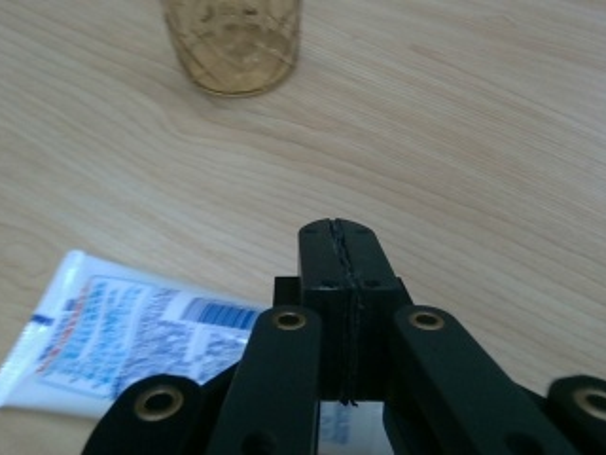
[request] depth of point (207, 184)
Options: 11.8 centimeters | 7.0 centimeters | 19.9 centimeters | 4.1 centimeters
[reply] 19.9 centimeters
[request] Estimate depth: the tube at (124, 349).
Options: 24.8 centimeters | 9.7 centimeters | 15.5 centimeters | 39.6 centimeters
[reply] 15.5 centimeters
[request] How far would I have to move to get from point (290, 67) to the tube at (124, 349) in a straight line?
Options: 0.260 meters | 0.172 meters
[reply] 0.172 meters
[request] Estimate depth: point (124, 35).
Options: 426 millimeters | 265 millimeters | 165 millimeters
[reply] 265 millimeters
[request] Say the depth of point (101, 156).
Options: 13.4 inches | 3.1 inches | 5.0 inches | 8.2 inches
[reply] 8.2 inches
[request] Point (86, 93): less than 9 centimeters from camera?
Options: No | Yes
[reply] No
